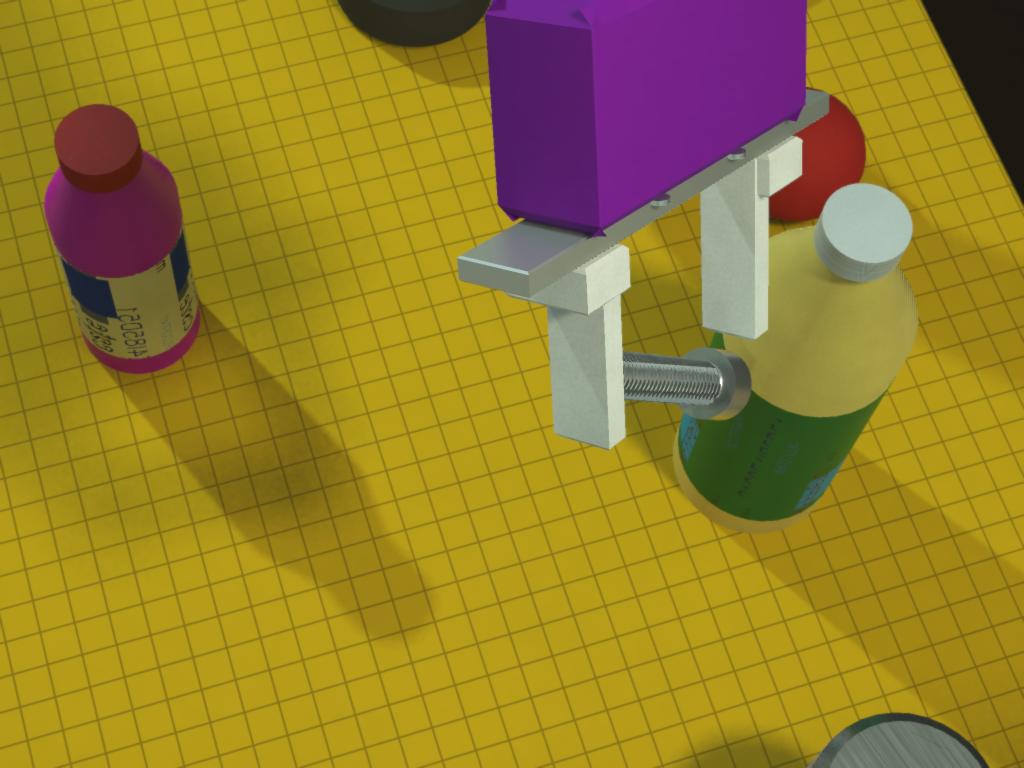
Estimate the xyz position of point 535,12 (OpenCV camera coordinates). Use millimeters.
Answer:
(5, -77, 385)

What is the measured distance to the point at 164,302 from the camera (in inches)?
29.11

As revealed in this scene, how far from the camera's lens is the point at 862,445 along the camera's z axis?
79.5cm

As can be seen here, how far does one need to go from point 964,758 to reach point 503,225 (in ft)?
1.07

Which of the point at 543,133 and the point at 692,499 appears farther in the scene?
the point at 692,499

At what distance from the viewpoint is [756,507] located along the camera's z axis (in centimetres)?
74.8

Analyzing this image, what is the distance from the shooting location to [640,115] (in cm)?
39.8

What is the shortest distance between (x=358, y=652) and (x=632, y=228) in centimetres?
36.7

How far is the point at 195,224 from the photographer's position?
32.17 inches

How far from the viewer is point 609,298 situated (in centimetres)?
40.9

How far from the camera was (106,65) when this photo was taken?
0.85 metres

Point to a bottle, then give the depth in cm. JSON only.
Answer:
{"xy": [807, 366], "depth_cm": 64.1}

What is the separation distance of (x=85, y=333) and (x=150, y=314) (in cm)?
4.5

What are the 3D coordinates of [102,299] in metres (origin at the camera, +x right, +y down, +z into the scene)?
(-0.160, -0.033, 0.724)

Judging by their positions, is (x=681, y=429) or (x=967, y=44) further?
(x=967, y=44)

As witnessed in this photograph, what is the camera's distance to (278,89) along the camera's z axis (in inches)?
33.46

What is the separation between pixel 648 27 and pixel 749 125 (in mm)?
55

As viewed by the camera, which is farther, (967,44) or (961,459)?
(967,44)
